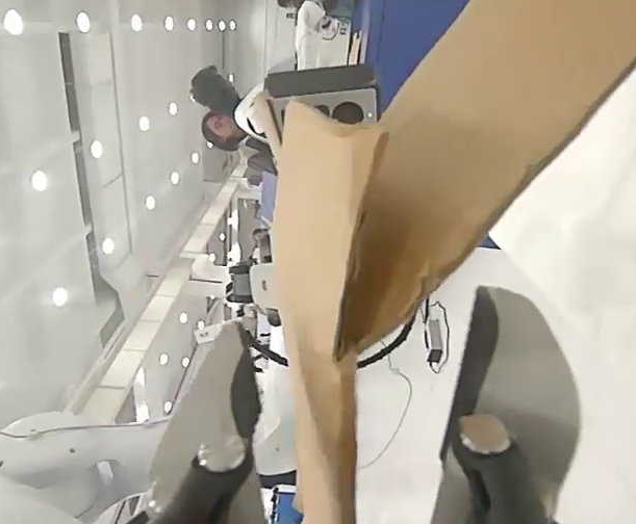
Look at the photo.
Input: please estimate depth for the surface at (511, 252)
Measure in metres.
Output: about 0.55 meters
Input: please estimate depth for the surface at (431, 5)
Measure in metres.
Output: about 1.27 meters
Input: please estimate depth for the surface at (608, 168)
Measure in metres.
Output: about 0.40 meters
Input: please estimate depth for the surface at (364, 29)
Measure in metres.
Output: about 1.36 meters
